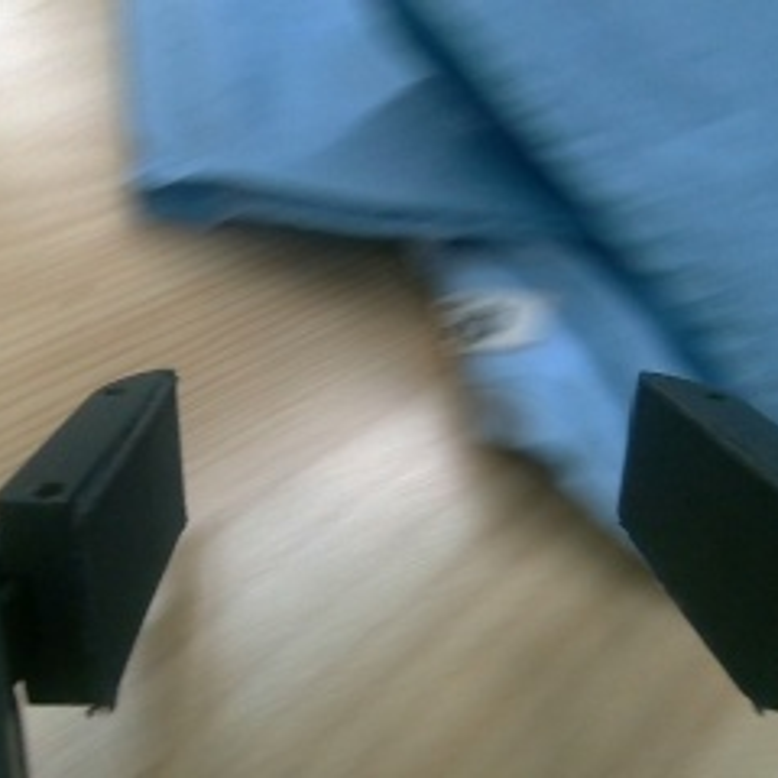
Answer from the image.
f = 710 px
If arms enter from the left and right edges of the photo and the nearer arm always does the grasp, should the left arm take the blue cloth at 724,173?
A: no
B: yes
Answer: A
To get the blue cloth at 724,173 out of the picture by the shortest sideways route, do I slide it left or right?
A: left
B: right
Answer: B
